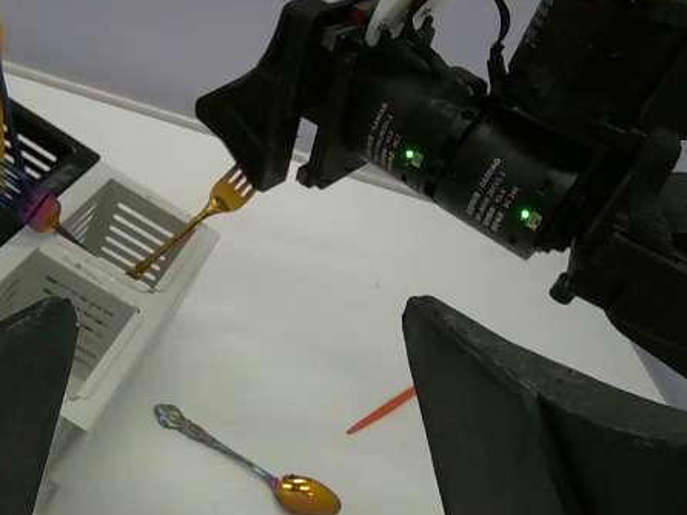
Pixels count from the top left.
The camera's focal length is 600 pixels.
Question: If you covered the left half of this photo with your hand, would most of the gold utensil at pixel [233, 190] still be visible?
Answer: no

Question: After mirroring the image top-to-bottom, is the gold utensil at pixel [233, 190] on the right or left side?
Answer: left

